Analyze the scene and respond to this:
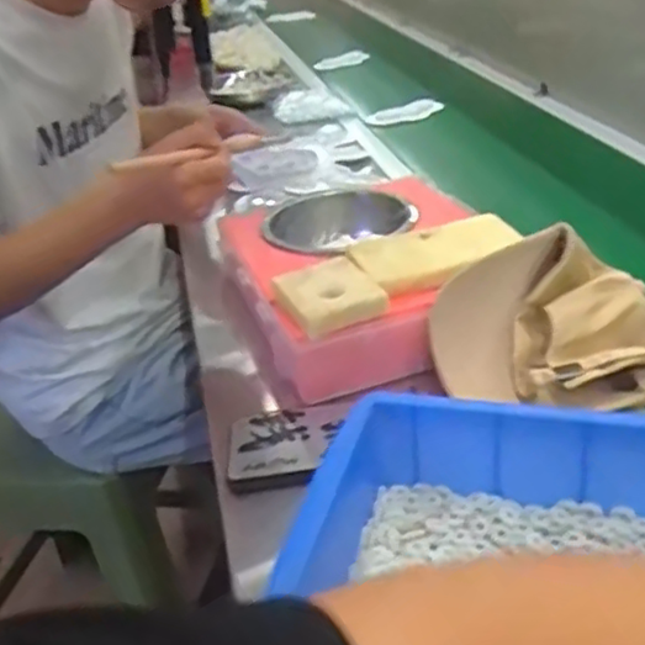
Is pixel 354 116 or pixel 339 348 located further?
pixel 354 116

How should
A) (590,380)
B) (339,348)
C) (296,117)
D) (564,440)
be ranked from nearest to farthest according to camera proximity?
(564,440)
(590,380)
(339,348)
(296,117)

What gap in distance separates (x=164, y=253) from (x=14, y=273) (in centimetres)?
33.4

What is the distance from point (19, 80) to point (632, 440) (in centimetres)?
72.5

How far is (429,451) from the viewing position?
0.513 m

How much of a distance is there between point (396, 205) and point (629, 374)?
35.7cm

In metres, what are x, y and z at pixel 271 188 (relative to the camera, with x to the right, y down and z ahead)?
(-0.064, -0.171, 0.992)

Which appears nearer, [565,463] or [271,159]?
[565,463]

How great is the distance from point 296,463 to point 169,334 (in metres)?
0.485

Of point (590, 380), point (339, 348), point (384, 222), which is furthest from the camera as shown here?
point (384, 222)

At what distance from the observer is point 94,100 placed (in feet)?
3.080

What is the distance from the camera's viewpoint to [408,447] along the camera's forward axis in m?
0.515

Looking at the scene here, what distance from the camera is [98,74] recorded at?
91.9 cm

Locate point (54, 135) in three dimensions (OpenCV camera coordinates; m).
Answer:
(-0.300, -0.211, 0.895)

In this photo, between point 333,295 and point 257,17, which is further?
point 257,17

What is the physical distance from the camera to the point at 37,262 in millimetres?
779

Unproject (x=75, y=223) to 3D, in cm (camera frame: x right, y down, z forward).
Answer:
(-23.5, -9.5, 76.0)

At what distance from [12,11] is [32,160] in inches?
6.76

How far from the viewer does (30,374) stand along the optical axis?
975mm

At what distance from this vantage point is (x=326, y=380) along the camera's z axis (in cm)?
65.2

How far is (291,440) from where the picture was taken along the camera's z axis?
2.017ft

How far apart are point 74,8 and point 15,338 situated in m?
0.404

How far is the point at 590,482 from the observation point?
488 millimetres
